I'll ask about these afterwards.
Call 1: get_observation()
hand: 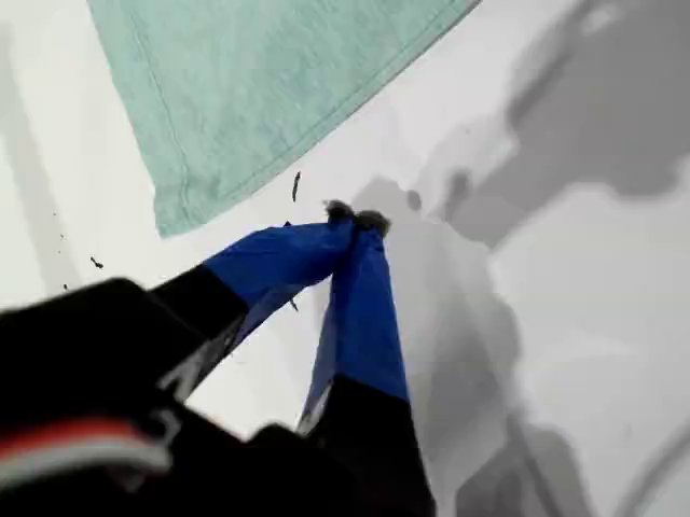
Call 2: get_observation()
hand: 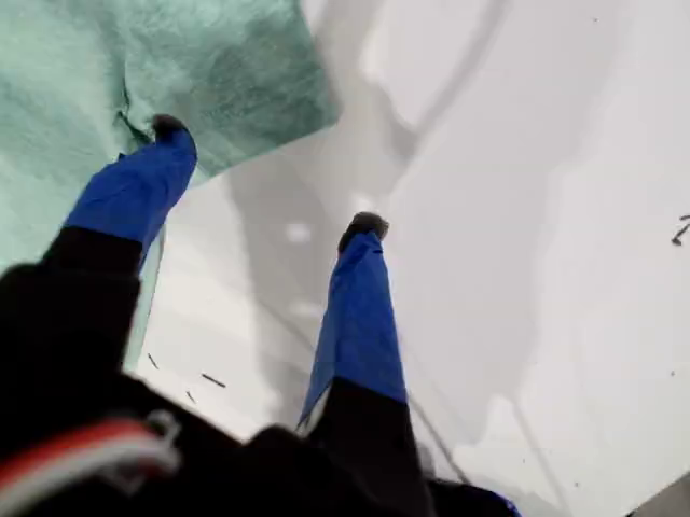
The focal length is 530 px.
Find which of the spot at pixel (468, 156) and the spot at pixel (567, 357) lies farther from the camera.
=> the spot at pixel (567, 357)
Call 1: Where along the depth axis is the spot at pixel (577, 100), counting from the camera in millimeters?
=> roughly 143 mm
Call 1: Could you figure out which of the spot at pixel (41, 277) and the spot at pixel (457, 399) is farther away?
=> the spot at pixel (41, 277)
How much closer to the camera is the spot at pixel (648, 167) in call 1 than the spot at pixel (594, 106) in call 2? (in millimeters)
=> 57 mm
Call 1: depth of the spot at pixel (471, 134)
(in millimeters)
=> roughly 162 mm
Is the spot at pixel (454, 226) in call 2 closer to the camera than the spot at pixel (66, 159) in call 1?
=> yes
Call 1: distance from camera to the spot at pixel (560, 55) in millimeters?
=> roughly 144 mm
